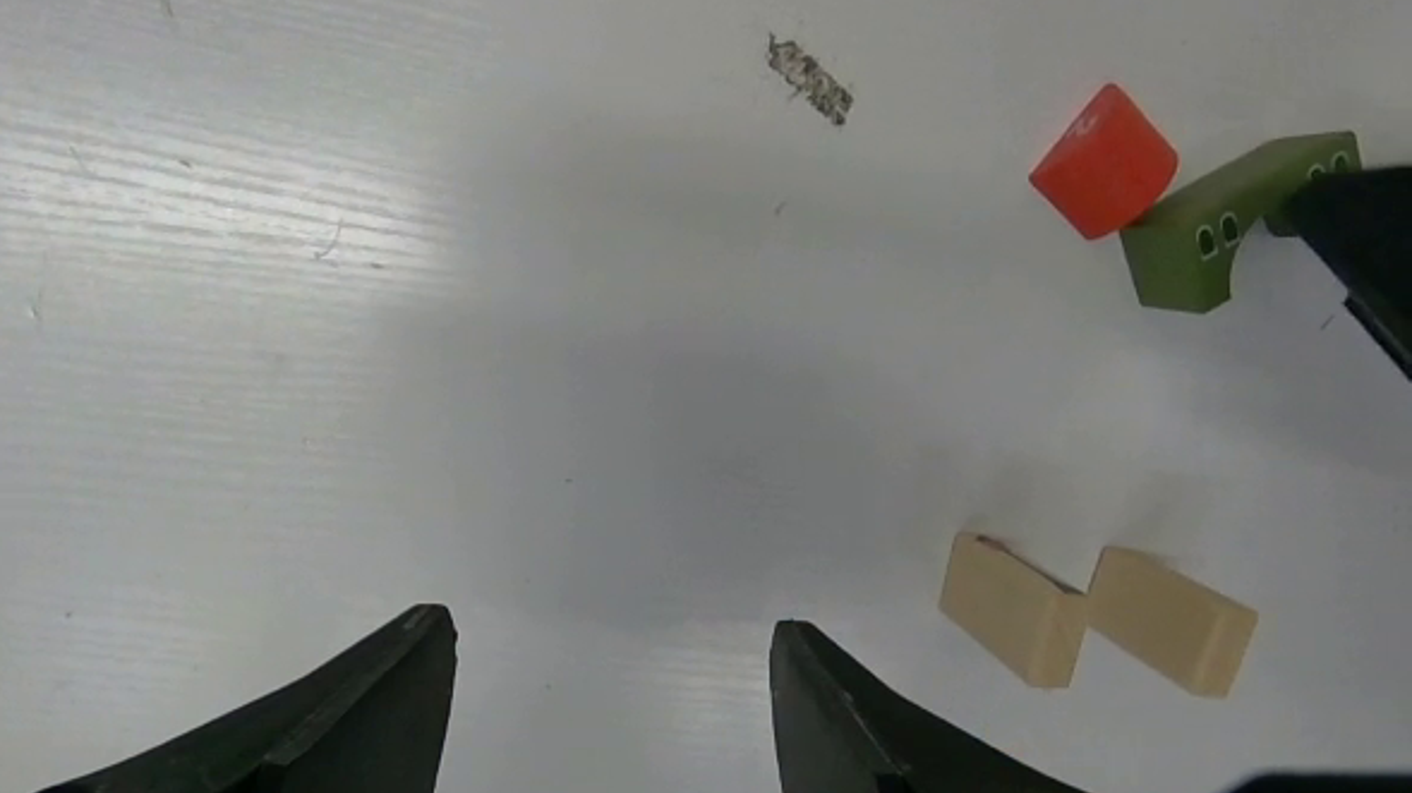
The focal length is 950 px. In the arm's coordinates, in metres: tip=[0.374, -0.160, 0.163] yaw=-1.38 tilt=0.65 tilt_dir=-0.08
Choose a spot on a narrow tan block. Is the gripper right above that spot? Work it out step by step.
Narrow tan block: pixel (998, 600)
Spot straight below the gripper: (532, 455)
Offset right in the image ≈ 0.142 m
Offset up in the image ≈ -0.044 m
Image right, in the arm's axes = (cos(yaw), sin(yaw)) = (cos(-1.38), sin(-1.38)) = (0.190, -0.982)
Image up, in the arm's axes = (-sin(yaw), cos(yaw)) = (0.982, 0.190)
Move = offset right × image right + offset up × image up = 0.142 × (0.190, -0.982) + (-0.044) × (0.982, 0.190) = (-0.016, -0.148) m
Goal = tip + move = (0.374, -0.160) + (-0.016, -0.148) = (0.358, -0.308) m
Length of the move = √((-0.016)² + (-0.148)²) = 0.149 m
Lined up (within 0.02 m)? 0.149 ≥ 0.02, so no
